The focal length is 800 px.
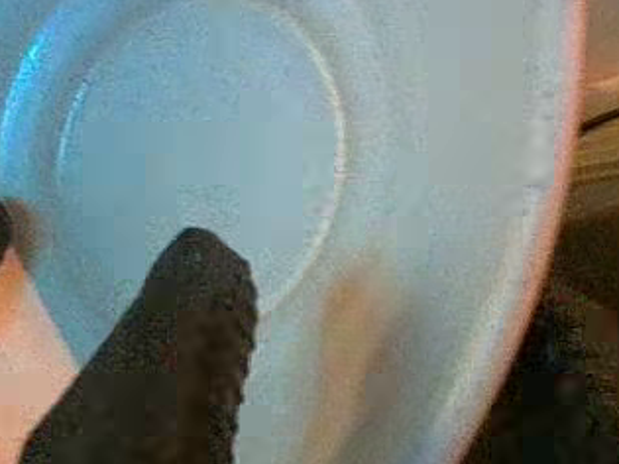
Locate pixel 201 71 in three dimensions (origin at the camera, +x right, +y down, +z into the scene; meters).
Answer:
(-0.022, -0.032, 0.157)

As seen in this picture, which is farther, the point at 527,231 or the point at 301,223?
the point at 301,223

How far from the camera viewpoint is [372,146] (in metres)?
0.13

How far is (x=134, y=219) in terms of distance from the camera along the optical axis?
0.17 meters

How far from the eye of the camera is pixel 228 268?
0.09 metres

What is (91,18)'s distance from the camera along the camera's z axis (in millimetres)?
170

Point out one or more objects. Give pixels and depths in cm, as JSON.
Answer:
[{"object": "bowl", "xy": [225, 99], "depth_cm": 15.3}]

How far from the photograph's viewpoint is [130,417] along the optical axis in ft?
0.22

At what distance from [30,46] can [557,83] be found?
14.0 centimetres

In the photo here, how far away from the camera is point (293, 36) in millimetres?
144

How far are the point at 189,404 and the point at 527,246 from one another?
0.03 meters

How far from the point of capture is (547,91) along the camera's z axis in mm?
69

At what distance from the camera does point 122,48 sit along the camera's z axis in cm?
16.8

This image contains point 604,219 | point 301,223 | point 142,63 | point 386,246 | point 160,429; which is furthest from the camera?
point 604,219

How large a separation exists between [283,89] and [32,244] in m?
0.07

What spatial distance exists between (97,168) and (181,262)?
9.0 cm

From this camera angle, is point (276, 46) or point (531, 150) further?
point (276, 46)

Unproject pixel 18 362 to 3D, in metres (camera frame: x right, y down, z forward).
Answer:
(-0.064, 0.029, 0.174)
